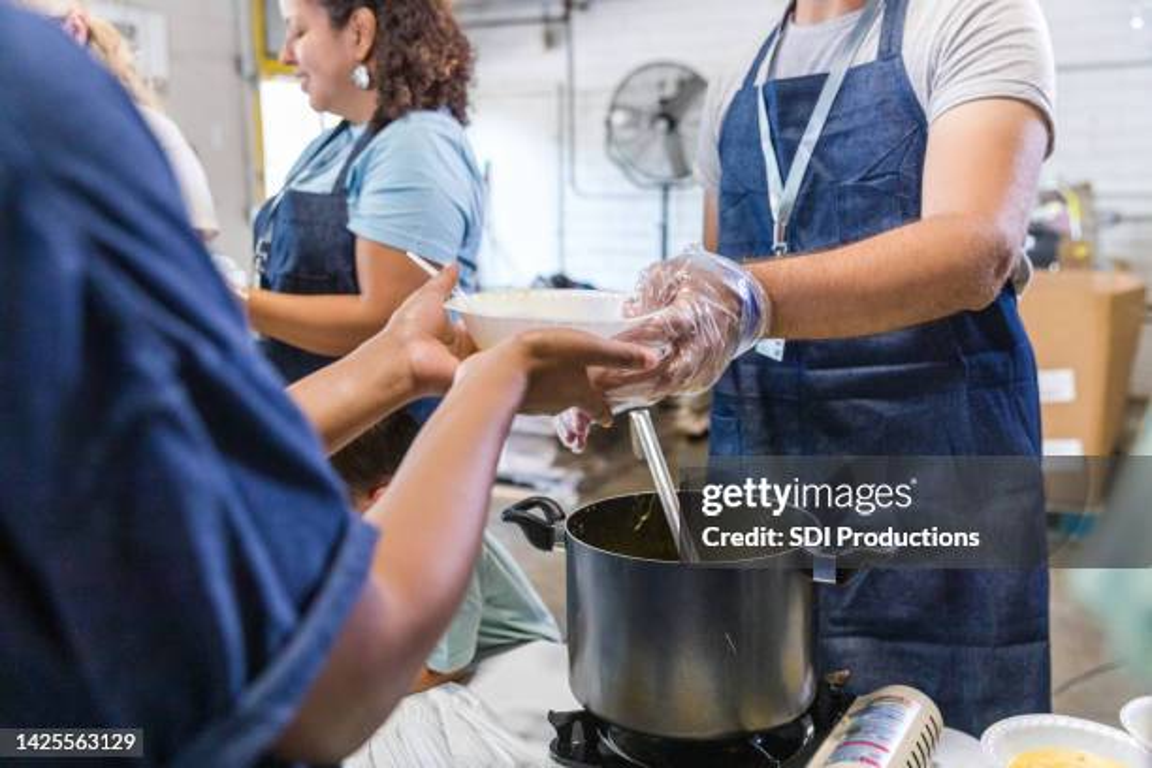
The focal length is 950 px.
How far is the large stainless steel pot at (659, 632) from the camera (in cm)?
71.5
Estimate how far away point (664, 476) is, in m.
0.826
